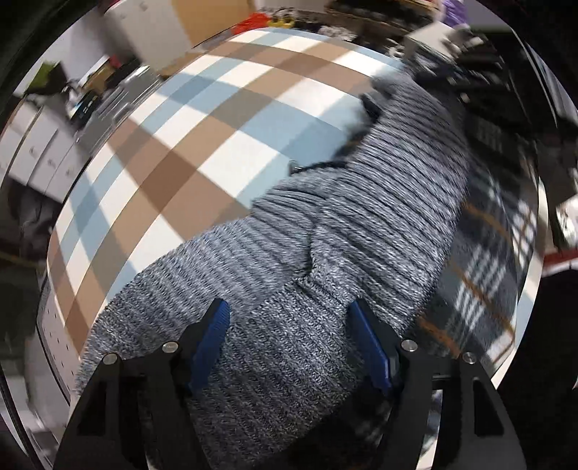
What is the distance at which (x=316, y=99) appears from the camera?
0.195 meters

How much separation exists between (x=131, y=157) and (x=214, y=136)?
129 millimetres

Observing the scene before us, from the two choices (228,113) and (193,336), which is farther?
(228,113)

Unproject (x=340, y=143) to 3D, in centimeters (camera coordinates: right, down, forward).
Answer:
(4.5, -8.9, 17.7)

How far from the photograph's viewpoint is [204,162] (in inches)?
7.47

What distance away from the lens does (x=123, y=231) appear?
0.611 feet

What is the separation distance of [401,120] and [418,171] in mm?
48

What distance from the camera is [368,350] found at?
8.0 cm

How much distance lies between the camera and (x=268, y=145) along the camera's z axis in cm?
18.5

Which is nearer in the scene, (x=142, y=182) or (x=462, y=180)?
(x=462, y=180)

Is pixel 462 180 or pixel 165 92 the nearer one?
pixel 462 180

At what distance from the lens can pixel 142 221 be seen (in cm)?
18.4

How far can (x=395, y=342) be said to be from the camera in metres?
0.072

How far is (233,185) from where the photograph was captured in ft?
0.589

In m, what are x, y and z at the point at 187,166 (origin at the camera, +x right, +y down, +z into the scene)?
(-0.103, -0.076, 0.191)

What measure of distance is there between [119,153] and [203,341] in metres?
0.303

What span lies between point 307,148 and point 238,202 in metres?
0.077

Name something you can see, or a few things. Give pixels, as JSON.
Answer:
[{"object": "dark plaid cloth", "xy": [480, 289]}, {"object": "grey-blue marled knit sweater", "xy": [325, 246]}]
